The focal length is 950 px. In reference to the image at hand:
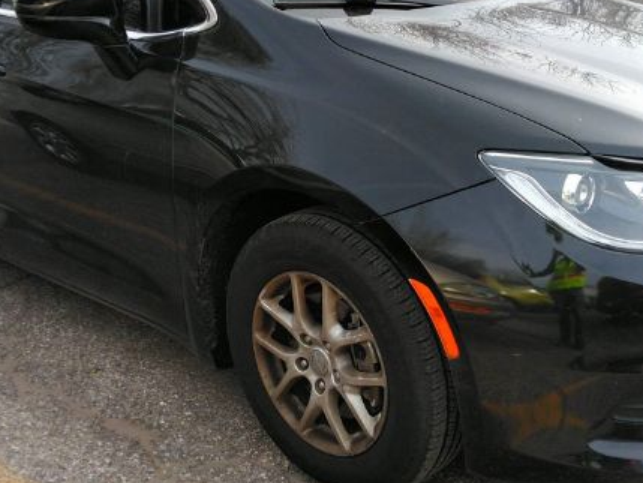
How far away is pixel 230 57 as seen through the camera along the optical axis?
2556mm

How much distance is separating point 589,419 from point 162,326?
1.41 metres

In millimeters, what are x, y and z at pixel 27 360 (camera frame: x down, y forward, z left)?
(432, 3475, 1066)

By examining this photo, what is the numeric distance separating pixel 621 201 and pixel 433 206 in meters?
0.41

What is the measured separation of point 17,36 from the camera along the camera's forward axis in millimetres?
3131

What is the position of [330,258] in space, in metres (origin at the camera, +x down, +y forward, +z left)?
(0.04, 2.33, -0.02)

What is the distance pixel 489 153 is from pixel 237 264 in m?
0.82

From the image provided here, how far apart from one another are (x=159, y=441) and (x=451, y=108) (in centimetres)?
142

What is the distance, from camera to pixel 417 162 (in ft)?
7.11

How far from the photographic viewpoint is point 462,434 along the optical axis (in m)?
2.24

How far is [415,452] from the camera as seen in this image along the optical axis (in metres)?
2.30

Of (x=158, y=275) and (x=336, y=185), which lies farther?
(x=158, y=275)

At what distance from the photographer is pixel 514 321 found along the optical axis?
2057 millimetres

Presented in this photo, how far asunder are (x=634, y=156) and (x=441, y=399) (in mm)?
710

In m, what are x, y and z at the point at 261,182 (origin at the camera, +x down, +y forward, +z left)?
(-0.15, 2.47, 0.16)

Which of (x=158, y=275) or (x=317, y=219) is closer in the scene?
(x=317, y=219)

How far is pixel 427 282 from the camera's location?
218 centimetres

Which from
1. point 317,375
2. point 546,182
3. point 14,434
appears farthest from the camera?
point 14,434

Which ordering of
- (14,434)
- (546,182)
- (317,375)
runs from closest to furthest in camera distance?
(546,182) → (317,375) → (14,434)

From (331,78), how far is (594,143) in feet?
2.17

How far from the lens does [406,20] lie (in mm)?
2612

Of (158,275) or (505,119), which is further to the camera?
(158,275)

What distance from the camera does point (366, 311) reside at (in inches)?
90.2
